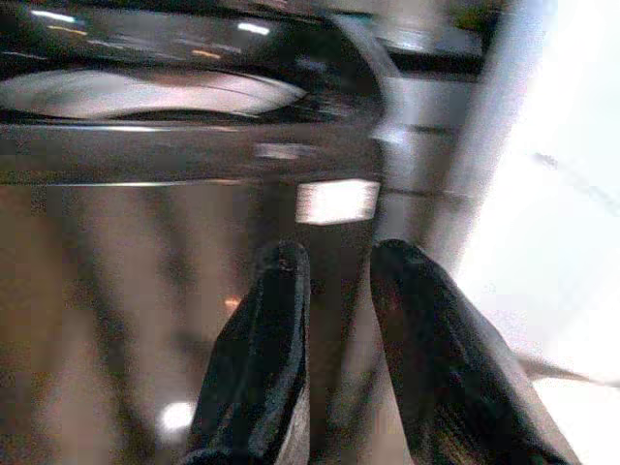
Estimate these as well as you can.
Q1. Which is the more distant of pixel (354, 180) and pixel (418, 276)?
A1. Pixel (354, 180).

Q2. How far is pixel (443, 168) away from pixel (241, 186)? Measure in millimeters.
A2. Roughly 188 millimeters.

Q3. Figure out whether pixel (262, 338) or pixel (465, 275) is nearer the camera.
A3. Pixel (262, 338).

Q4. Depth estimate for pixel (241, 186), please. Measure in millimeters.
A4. Roughly 367 millimeters.

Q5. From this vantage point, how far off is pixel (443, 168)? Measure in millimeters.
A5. Roughly 365 millimeters.

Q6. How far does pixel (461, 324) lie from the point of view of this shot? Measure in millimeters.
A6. Roughly 67 millimeters.

